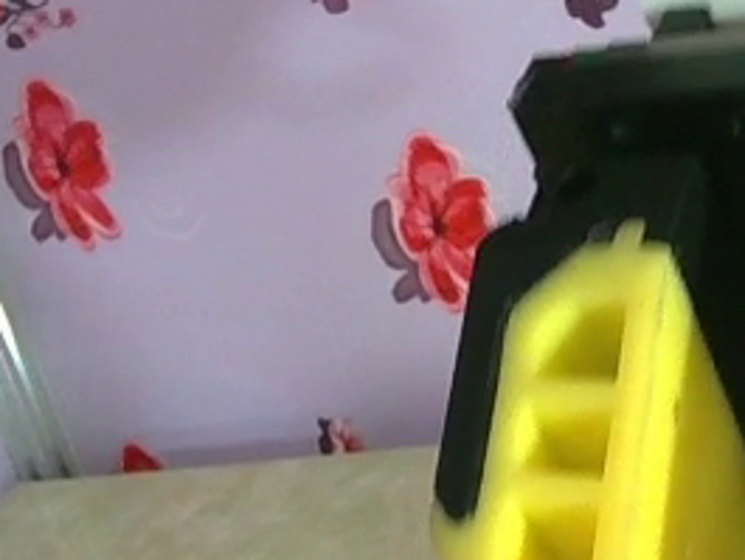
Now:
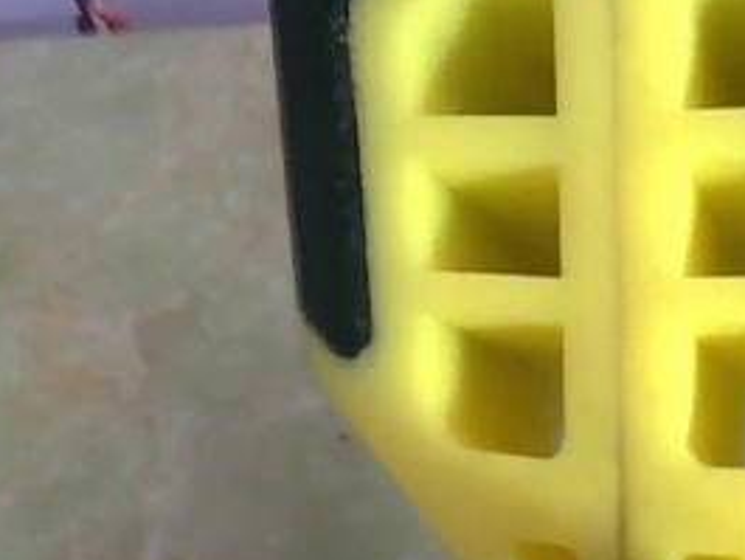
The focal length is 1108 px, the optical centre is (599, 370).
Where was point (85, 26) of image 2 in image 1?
[326, 447]
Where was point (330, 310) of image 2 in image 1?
moved
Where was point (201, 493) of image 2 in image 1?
out of view
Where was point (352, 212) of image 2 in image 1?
moved
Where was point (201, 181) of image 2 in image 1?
out of view
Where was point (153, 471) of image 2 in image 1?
out of view
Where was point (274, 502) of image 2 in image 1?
out of view
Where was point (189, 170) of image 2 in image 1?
out of view
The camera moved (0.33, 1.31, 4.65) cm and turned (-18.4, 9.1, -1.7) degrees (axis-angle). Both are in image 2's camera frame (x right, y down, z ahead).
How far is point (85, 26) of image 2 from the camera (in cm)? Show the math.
Match in image 1: (326, 447)
Lens distortion: small
With the camera's turn undone = (326, 447) rotated by (18.4, -9.1, 1.7) degrees = (119, 67)
Disparity in y = 67 - 26 = 41 px
Pixels from centre = 67 - 370 = -303 px
Depth = (focal length · move down - pixels from centre · move ahead) / disparity = (1108 · 1.31 - (-303) · 4.65) / 41 = (1451.48 - (-1408.95)) / 41 = 2860.43 / 41 = 69.8 cm
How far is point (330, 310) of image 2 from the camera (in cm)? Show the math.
Match in image 1: it moved, so can't triangulate
Depth ≈ 8.3 cm
